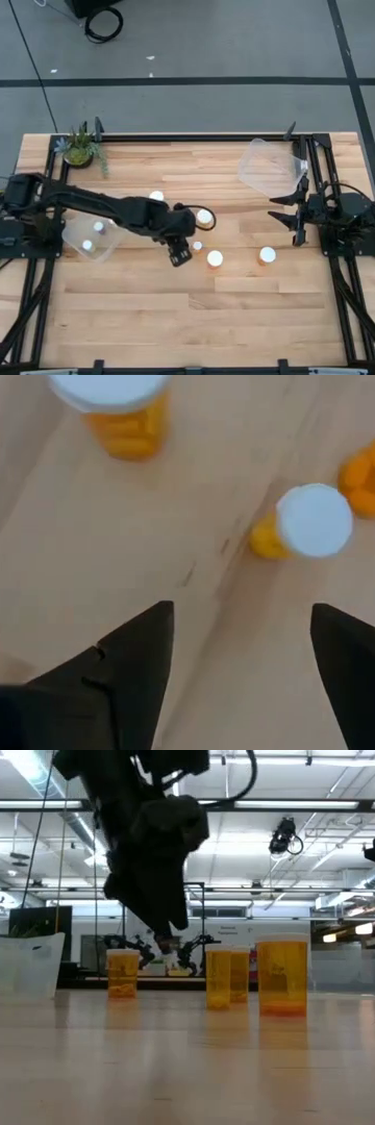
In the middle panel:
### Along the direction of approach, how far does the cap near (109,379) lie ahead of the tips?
~3.2 cm

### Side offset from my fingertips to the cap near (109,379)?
left by 4.5 cm

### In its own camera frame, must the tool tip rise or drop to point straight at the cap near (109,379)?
up

